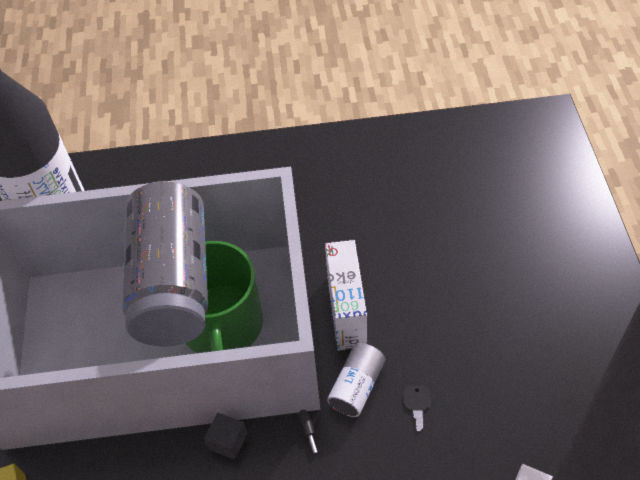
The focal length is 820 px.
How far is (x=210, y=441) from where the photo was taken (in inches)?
28.99

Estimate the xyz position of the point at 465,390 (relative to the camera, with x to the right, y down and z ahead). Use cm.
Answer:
(13.8, 14.3, 78.1)

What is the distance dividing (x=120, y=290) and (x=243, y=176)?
19.0 centimetres

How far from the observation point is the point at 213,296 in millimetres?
846

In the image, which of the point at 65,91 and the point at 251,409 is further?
the point at 65,91

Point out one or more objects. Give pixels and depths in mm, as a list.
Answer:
- key (417, 402): 773 mm
- battery (356, 379): 757 mm

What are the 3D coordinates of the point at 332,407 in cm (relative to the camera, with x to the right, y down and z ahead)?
(1.2, 15.8, 77.7)

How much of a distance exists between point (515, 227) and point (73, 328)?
476mm

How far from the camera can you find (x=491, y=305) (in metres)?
0.833

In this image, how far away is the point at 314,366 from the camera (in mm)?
702

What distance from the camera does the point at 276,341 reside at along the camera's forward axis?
817mm

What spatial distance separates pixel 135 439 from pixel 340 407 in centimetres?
19.4

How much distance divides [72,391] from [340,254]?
27.7cm

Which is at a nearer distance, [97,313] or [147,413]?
[147,413]

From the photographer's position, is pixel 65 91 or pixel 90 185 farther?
pixel 65 91

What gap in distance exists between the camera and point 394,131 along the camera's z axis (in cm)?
97.4

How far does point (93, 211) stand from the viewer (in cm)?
79.8

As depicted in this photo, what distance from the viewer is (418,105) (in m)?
2.236
